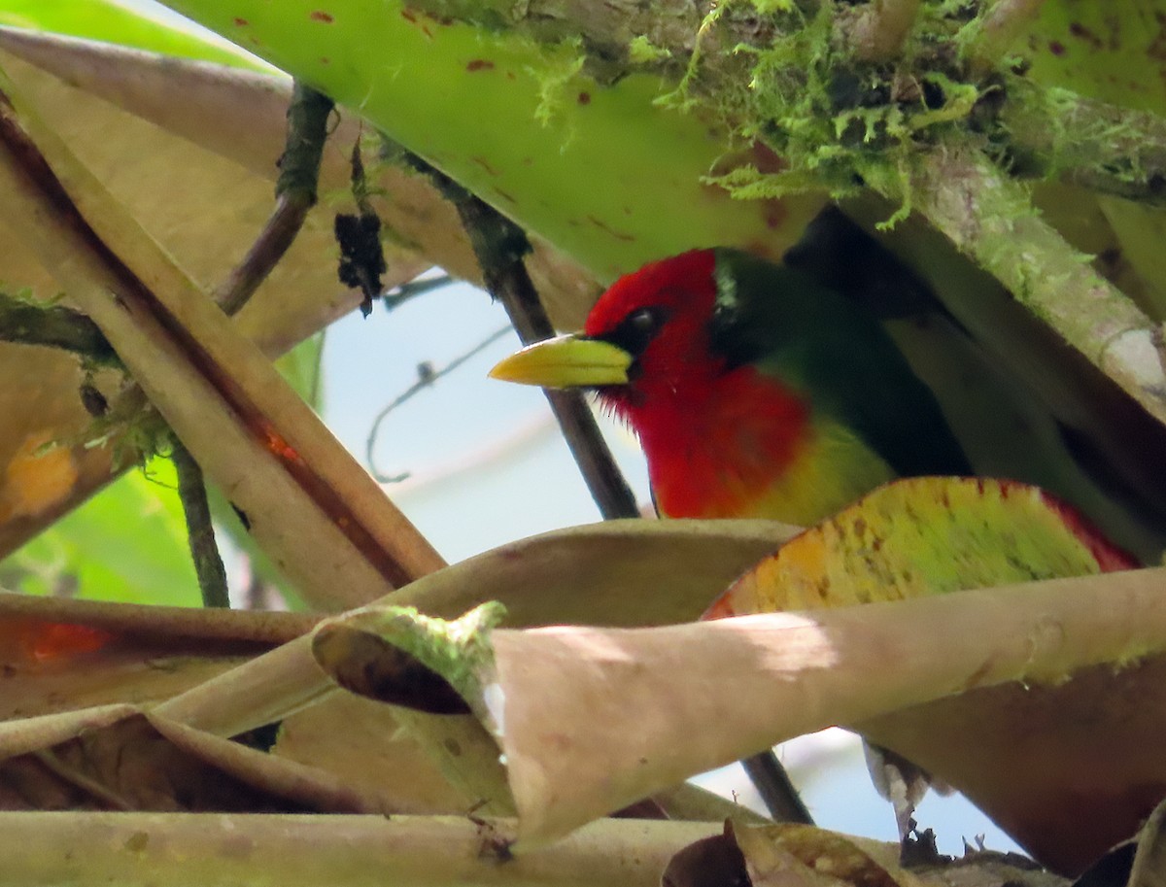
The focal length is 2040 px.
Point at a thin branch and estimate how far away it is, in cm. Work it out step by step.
Pixel: (575, 413)
Edge pixels: (402, 152), (789, 818)
Size in the image = √((789 − 402)² + (818 − 152)²) = 770 px
Real size ≈ 14.0 cm
Depth = focal length × real size ÷ size in the image = 2040 × 14.0 ÷ 770 = 37.1 cm
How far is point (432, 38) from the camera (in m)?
0.31
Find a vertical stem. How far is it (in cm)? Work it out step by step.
Pixel: (199, 528)
Edge pixels: (176, 435), (218, 606)
Size in the image = √((218 − 176)² + (606 − 435)²) = 176 px
Real size ≈ 2.9 cm
Depth = focal length × real size ÷ size in the image = 2040 × 2.9 ÷ 176 = 33.6 cm
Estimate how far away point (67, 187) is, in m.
0.32
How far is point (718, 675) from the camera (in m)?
0.20
